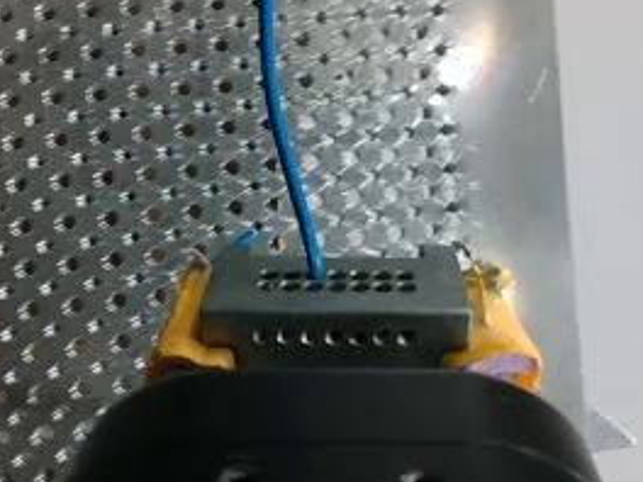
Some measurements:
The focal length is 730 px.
At what distance from the camera does point (122, 137) appear? Tell me briefly.
Point (122, 137) has a depth from the camera of 0.355 m.

At what distance from the camera does point (47, 298) appear? Tell me briefly.
Measured from the camera, point (47, 298) is 0.352 m away.

From this vantage point, how far off is point (544, 115)? Tell me briefly.
Seen from the camera, point (544, 115) lies at a depth of 0.377 m.

